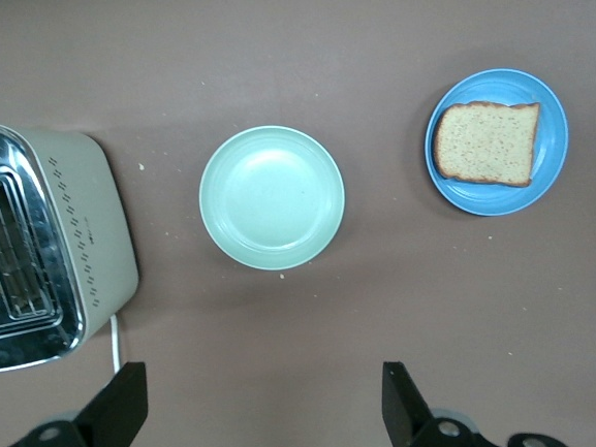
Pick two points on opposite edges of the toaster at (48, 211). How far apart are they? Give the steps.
Real size ~ 24.7 cm
Endpoints: (48, 130), (48, 360)
Size in pixels = 360 - 130 = 230 px
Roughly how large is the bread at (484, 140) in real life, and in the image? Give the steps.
Real size ~ 13.8 cm
Endpoints: (435, 136), (533, 145)
Size in pixels = sqrt((533 - 435)**2 + (145 - 136)**2) = 98 px
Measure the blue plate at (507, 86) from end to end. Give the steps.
Real size ~ 20.3 cm
Endpoints: (443, 195), (550, 89)
Size in pixels = sqrt((550 - 443)**2 + (195 - 89)**2) = 151 px
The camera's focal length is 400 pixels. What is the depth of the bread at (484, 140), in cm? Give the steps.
Depth = focal length * real size / size in pixels = 400 * 13.8 / 98 = 56.3 cm
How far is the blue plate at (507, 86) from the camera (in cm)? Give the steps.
Depth = focal length * real size / size in pixels = 400 * 20.3 / 151 = 53.8 cm
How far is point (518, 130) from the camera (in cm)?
54.2
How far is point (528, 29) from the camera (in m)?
0.55
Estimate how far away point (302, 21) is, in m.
0.54
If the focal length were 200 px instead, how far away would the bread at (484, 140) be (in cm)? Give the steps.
Depth = focal length * real size / size in pixels = 200 * 13.8 / 98 = 28.2 cm
